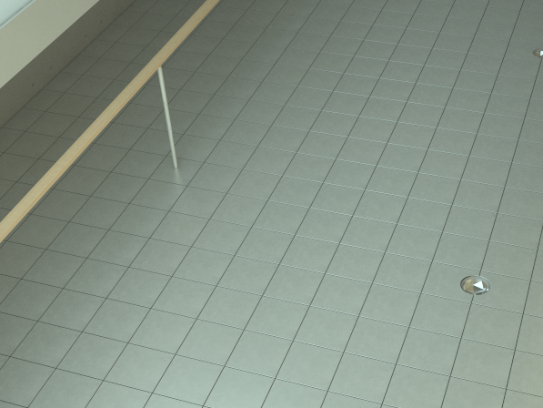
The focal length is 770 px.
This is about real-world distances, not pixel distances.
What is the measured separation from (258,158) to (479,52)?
2.51 meters

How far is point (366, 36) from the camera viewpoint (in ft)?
25.7

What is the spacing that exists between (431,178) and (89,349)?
9.30 ft

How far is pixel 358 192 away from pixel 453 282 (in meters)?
1.15

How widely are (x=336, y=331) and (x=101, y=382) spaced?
4.76 ft

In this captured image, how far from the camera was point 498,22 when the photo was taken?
312 inches

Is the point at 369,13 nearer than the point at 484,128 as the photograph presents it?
No

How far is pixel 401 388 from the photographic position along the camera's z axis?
432cm

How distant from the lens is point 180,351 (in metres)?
4.65

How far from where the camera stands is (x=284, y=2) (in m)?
8.52

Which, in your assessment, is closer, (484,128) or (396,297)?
(396,297)

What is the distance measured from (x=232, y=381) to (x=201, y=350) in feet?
1.07

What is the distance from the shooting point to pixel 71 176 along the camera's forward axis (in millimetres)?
6223

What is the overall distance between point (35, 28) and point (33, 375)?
1.93 meters

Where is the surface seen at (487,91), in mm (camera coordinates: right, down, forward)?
(1831, -912, 6932)

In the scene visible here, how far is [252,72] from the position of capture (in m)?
7.40

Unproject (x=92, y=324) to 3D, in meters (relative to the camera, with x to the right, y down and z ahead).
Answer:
(-1.14, 0.75, 4.88)

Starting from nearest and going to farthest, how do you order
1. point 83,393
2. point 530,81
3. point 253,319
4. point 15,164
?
point 83,393 < point 253,319 < point 15,164 < point 530,81

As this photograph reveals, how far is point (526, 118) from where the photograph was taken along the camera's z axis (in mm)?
6560

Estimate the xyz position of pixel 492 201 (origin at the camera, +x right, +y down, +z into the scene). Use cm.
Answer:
(159, -1, 570)

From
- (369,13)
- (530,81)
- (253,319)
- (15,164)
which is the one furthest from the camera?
(369,13)

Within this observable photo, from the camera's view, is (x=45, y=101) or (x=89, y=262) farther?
(x=45, y=101)

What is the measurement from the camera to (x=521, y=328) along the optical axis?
184 inches
